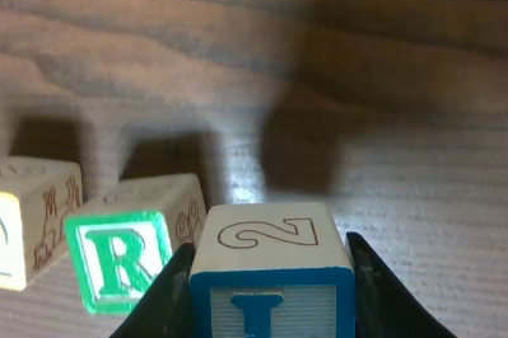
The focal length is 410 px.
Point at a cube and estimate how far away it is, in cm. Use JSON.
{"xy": [273, 273], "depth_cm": 7.6}
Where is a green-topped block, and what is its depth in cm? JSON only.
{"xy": [131, 225], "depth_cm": 10.7}
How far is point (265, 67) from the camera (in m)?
0.124
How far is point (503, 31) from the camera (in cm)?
11.1
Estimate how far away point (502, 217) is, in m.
0.121
